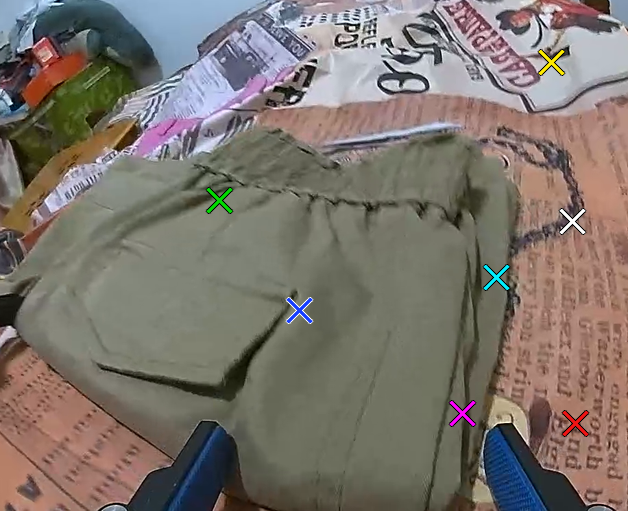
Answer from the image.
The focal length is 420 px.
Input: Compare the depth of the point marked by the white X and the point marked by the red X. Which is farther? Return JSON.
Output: {"result": "point marked by the white X"}
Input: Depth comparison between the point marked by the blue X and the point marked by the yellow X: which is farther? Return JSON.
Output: {"result": "point marked by the yellow X"}
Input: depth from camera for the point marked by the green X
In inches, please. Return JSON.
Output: {"result_in": 8.6}
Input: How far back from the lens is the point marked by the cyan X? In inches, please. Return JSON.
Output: {"result_in": 6.3}
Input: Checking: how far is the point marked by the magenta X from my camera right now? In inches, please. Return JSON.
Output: {"result_in": 4.3}
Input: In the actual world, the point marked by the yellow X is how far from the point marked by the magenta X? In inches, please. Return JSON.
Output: {"result_in": 16.4}
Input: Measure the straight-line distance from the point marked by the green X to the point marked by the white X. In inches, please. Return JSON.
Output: {"result_in": 7.6}
